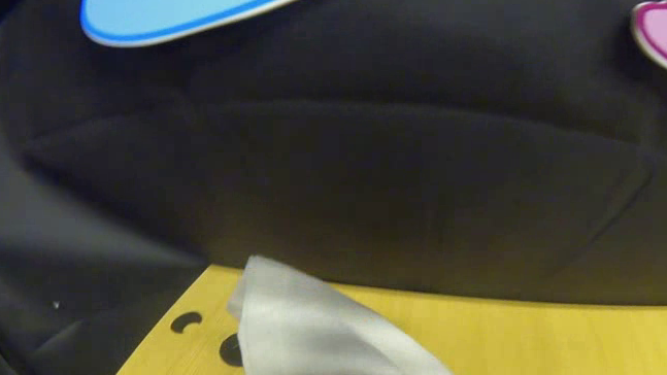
**Tell me the distance from the viewpoint to the spot at column 365, row 29.
[a] 253 millimeters
[b] 388 millimeters
[c] 165 millimeters
[d] 594 millimeters**
[c]

**Tell me the distance from the viewpoint to the spot at column 270, row 60.
[a] 95 millimeters
[b] 193 millimeters**
[b]

**Tell me the distance from the viewpoint to the spot at column 203, row 291.
[a] 1422 millimeters
[b] 778 millimeters
[c] 426 millimeters**
[c]

**Tell me the distance from the viewpoint to the spot at column 539, row 337.
[a] 552 millimeters
[b] 133 millimeters
[c] 271 millimeters
[d] 65 millimeters**
[c]

**Tell me the distance from the viewpoint to the spot at column 233, row 136.
[a] 246 millimeters
[b] 127 millimeters**
[a]

**Tell me the distance from the viewpoint to the spot at column 341, row 248.
[a] 141 millimeters
[b] 213 millimeters
[c] 323 millimeters**
[c]

**Camera-to-spot at column 445, row 196 range?
[a] 234 millimeters
[b] 107 millimeters
[c] 512 millimeters**
[a]

**Give an estimate of the distance between the spot at column 445, row 196 and the spot at column 270, row 60.
[a] 54 millimeters
[b] 164 millimeters
[c] 31 millimeters
[d] 94 millimeters**
[b]

